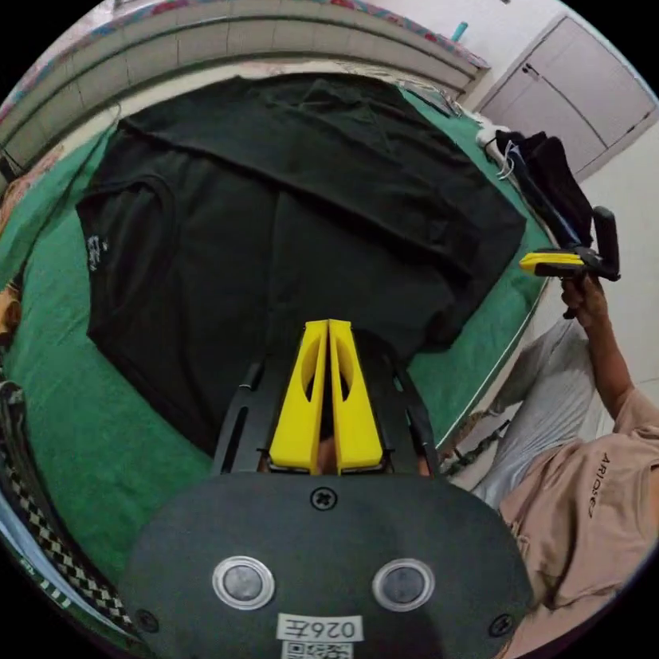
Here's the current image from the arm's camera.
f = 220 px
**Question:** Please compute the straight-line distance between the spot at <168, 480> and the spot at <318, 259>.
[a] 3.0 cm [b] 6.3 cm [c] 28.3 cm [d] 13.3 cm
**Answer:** c

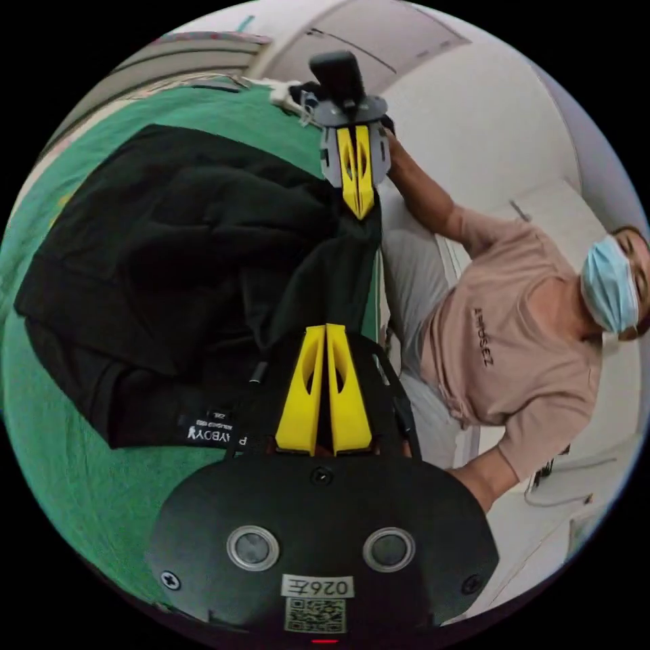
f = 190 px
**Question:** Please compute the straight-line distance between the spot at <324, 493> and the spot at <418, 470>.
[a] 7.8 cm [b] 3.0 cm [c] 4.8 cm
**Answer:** b

